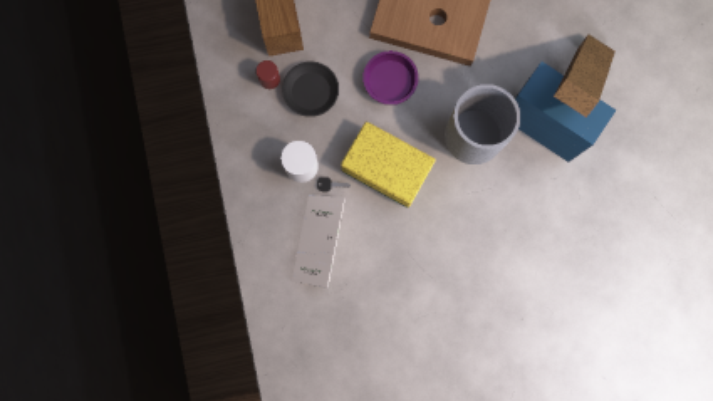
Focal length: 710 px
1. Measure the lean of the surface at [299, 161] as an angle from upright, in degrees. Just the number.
90
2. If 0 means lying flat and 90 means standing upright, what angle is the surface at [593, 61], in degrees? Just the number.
48
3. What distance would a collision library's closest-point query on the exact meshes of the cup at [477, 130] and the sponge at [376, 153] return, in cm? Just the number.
2.9
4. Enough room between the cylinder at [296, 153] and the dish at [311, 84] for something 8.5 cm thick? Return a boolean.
False
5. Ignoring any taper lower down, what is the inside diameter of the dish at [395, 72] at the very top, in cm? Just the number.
6.4
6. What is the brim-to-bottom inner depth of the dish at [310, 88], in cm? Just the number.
0.9
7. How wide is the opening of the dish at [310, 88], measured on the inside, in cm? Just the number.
7.0
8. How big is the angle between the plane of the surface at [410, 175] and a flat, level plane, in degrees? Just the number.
0
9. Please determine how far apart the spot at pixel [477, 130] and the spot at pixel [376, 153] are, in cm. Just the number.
14.3
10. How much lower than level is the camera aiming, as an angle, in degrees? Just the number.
81
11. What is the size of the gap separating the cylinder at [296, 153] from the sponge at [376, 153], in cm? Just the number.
3.1
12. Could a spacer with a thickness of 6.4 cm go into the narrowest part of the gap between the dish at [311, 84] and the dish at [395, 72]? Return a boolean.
False
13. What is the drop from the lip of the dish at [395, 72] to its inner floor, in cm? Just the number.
1.4
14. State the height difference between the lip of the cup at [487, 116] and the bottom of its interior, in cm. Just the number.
9.1
